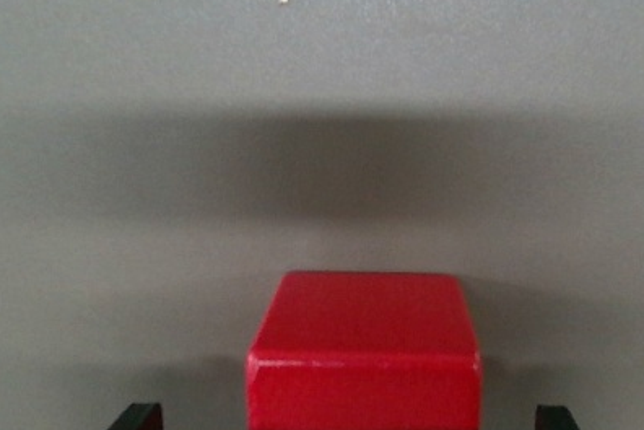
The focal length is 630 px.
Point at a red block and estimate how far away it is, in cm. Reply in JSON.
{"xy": [361, 357], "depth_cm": 13.2}
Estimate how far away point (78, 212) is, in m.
0.169
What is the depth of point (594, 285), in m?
0.176
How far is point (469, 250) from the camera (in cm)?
17.3
